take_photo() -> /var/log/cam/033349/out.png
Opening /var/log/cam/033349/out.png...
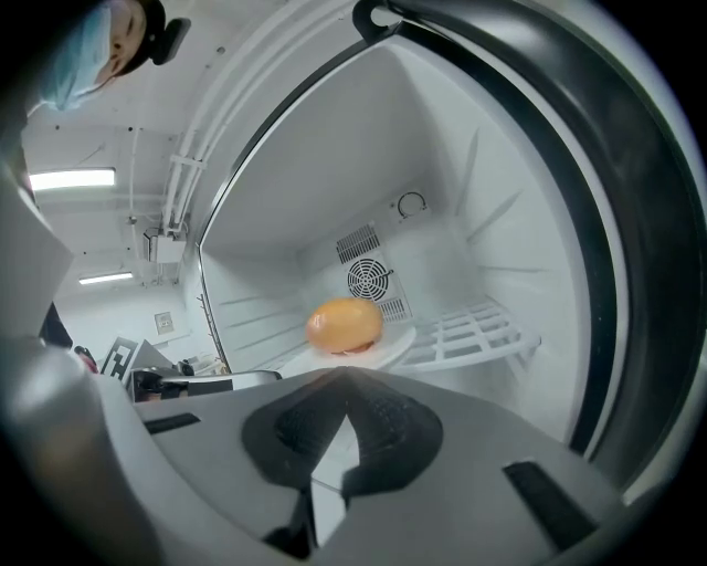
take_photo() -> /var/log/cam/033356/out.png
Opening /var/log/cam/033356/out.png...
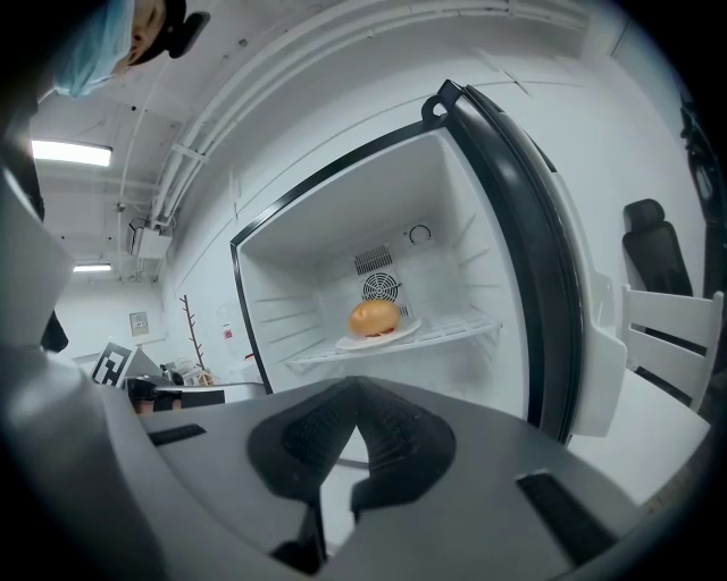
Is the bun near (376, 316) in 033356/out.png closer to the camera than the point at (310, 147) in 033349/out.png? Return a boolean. False
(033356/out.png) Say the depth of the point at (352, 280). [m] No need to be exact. 0.42 m.
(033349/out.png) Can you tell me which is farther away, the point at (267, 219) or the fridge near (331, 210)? The fridge near (331, 210).
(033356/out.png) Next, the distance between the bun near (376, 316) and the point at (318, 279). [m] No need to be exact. 0.24 m.
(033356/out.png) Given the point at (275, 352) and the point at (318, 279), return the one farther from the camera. The point at (318, 279).
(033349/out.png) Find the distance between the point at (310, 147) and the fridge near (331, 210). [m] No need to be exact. 0.14 m.
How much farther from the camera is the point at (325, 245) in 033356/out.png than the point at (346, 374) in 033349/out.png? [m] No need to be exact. 0.30 m.
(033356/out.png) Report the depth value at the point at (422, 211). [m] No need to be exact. 0.32 m.
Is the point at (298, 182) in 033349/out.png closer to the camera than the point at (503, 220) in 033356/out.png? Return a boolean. False
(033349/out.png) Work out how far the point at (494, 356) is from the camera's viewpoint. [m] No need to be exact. 0.09 m.
